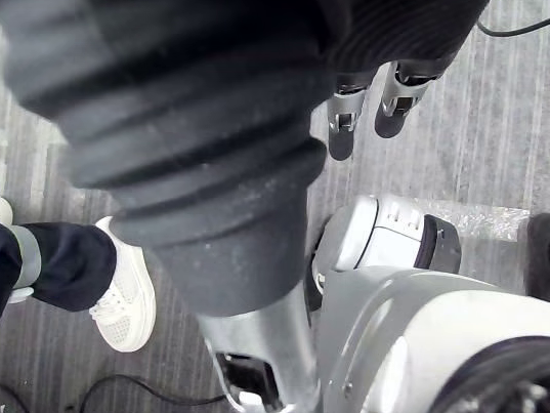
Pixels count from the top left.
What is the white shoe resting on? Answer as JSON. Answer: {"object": "white shoe", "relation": "on", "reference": "floor"}
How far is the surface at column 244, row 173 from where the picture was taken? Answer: It's roughly 5.2 cm from the lens.
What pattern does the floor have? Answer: The floor has a pattern of thin grey streaks or stripes.
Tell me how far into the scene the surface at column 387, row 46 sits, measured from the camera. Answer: The surface at column 387, row 46 sits about 9.4 cm away.
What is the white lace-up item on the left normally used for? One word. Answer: Walking
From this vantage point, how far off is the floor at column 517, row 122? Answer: It's about 58.2 cm away.
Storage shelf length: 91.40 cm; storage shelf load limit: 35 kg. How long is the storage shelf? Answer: 91.40 cm
